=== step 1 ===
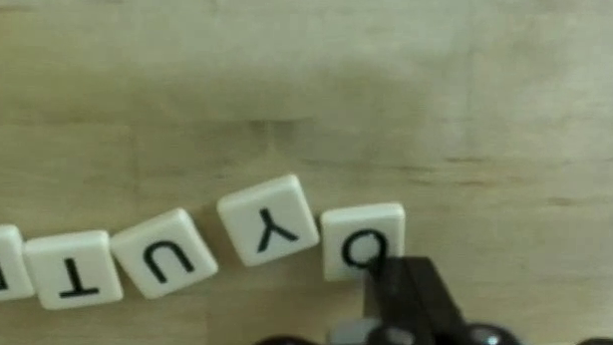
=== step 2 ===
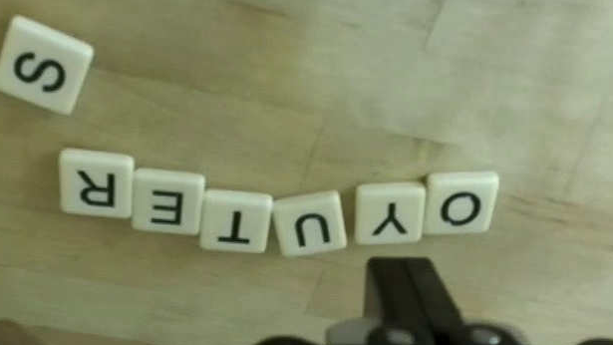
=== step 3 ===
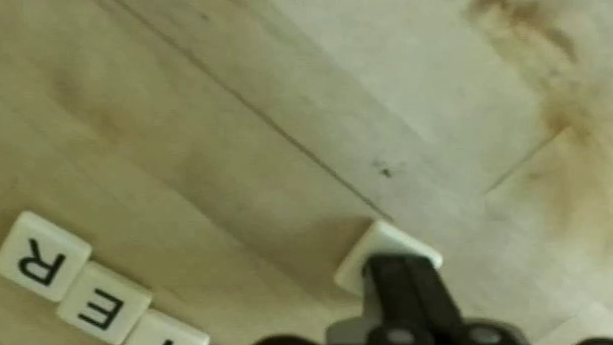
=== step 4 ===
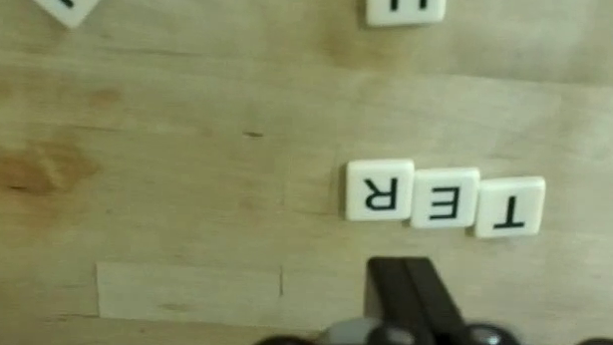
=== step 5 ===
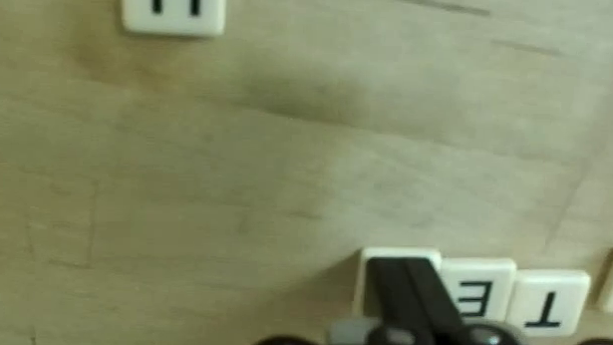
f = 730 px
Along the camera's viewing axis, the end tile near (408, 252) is 6.8 inches out.
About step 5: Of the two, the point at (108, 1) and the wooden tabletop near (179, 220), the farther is the wooden tabletop near (179, 220).
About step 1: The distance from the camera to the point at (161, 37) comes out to 5.5 inches.
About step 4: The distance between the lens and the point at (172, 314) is 9.3 inches.
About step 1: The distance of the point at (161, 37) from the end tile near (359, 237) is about 2.5 inches.
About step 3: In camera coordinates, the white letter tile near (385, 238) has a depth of 6.7 inches.
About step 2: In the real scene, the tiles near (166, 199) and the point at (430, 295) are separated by 3.1 inches, point to point.
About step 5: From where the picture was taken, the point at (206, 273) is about 6.8 inches away.
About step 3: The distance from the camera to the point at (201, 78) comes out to 6.1 inches.
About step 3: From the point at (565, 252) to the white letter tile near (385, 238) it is 1.6 inches.
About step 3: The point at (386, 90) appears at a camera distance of 6.1 inches.
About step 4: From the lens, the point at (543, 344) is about 9.8 inches away.
